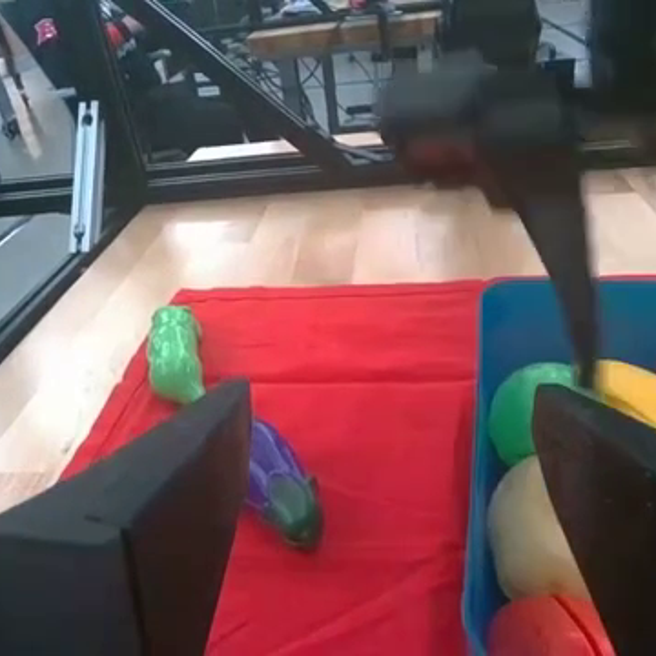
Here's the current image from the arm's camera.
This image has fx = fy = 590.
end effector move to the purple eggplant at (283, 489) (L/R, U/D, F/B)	left: 0.032 m, then down: 0.093 m, then forward: 0.107 m
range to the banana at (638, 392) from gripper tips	0.181 m
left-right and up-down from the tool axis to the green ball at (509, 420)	right: 0.060 m, then down: 0.066 m
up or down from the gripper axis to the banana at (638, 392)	down
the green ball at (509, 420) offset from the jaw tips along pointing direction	0.116 m
